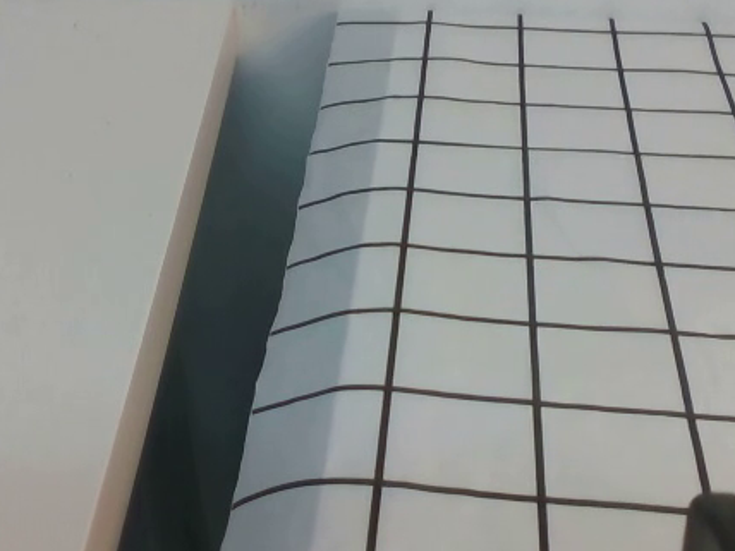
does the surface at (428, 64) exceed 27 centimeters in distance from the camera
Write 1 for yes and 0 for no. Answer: 1
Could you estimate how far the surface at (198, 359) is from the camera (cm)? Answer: 74.7 centimeters.
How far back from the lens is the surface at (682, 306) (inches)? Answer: 16.9 inches.
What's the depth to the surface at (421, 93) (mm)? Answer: 546 millimeters.
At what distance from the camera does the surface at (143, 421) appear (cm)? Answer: 37.6 centimeters.
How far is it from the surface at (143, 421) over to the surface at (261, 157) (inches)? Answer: 12.5 inches.
